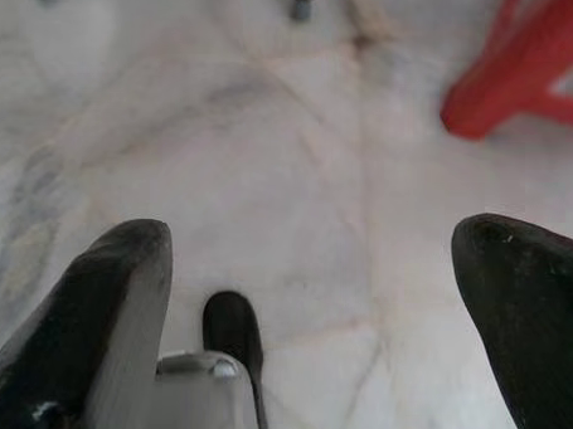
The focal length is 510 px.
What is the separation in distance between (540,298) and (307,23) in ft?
2.401

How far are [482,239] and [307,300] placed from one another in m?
0.588

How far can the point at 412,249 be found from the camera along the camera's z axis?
2.269 feet

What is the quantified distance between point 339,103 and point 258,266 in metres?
0.254

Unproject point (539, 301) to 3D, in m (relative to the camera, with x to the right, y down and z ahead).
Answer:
(0.036, 0.012, 0.078)

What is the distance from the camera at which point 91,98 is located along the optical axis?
2.407 feet

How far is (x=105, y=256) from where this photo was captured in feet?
0.245

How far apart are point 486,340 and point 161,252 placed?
0.199 feet

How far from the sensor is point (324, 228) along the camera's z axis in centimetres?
68.8

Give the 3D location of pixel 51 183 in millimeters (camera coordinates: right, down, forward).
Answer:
(-338, -45, 703)

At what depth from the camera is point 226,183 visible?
0.699 meters

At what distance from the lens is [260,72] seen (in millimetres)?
731

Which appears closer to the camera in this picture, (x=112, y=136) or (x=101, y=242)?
(x=101, y=242)

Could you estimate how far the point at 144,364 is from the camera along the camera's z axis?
0.079m

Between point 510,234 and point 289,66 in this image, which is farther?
point 289,66

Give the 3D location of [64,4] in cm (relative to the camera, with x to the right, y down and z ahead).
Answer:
(-35.9, -34.1, 78.5)

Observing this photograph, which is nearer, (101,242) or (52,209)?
(101,242)

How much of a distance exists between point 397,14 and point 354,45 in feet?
0.284

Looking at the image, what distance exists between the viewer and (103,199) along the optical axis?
696 mm

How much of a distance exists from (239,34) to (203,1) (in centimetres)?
8.9

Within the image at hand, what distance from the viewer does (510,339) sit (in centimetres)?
8.7
